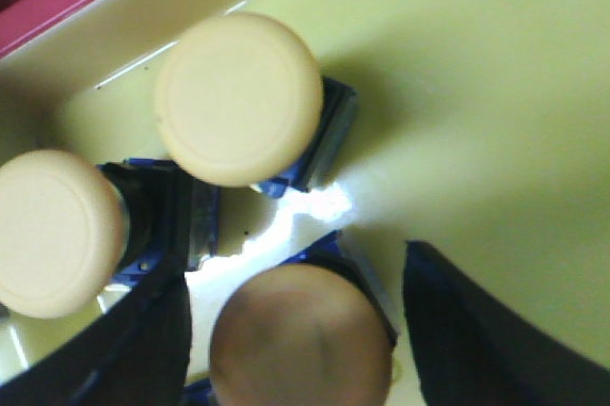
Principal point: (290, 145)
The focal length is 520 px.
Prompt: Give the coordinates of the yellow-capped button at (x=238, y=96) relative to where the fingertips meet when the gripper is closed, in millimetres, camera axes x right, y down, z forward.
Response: (-14, -42, -5)

